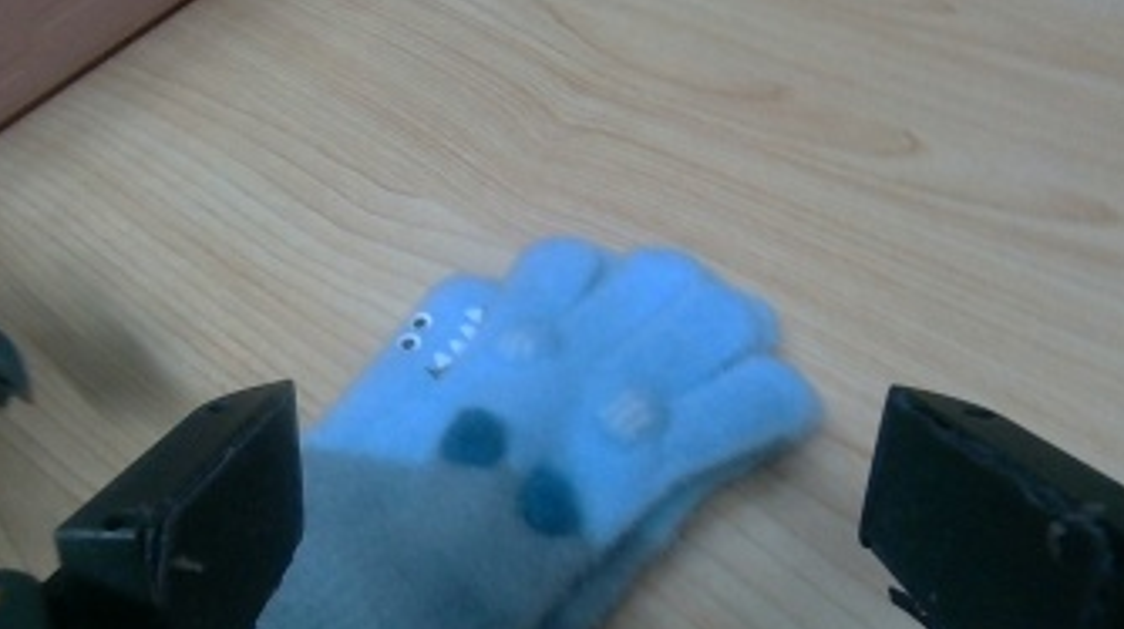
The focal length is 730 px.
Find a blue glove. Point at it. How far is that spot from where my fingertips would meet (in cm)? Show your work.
Where the fingertips would meet: at (568, 435), depth ≈ 11.2 cm
Blue glove: at (540, 496), depth ≈ 14.6 cm
Forward = object depth - fingertip depth = 14.6 - 11.2 = 3.4 cm
Right of the fingertips ≈ -0.3 cm
Down from the fingertips ≈ 1.4 cm
Distance = √(forward² + right² + down²) = √(3.4² + (-0.3)² + 1.4²) = 3.7 cm
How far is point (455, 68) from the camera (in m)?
0.245
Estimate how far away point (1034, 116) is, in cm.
20.4
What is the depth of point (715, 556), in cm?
15.3
